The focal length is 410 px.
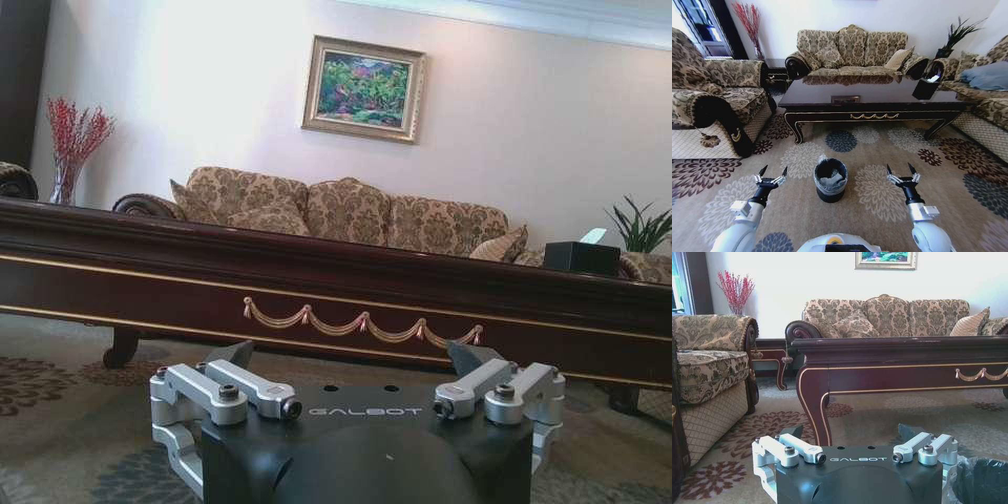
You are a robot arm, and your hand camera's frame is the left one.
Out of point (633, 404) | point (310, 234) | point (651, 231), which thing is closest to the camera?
point (633, 404)

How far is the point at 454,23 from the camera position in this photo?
114.43 inches

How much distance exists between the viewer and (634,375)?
0.798 metres

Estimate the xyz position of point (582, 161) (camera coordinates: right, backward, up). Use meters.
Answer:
(1.802, -2.924, 0.672)

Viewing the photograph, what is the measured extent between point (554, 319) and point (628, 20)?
330.2 cm

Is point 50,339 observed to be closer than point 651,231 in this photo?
Yes

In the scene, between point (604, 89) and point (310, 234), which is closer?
point (310, 234)

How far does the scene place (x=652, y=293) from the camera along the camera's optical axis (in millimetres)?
768

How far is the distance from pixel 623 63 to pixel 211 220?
311.7cm

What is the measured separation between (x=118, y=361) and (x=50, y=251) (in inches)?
32.80

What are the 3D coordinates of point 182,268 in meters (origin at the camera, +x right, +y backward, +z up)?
(-0.275, -0.758, -0.025)

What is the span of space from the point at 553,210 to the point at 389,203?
1250mm

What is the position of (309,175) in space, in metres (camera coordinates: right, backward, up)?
(-0.151, -2.863, 0.549)

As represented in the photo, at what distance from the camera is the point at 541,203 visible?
2907 mm

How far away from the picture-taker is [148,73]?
2.815 m

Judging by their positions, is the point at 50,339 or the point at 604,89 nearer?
the point at 50,339

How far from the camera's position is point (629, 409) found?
165.2 centimetres

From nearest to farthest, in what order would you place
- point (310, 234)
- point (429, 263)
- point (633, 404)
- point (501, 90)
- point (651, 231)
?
point (429, 263) → point (633, 404) → point (310, 234) → point (651, 231) → point (501, 90)

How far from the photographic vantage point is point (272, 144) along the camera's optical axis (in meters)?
2.852

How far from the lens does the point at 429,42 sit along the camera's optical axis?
114.06 inches

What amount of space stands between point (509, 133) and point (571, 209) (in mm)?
699

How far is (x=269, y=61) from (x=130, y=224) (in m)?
2.488

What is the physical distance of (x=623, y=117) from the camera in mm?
2946
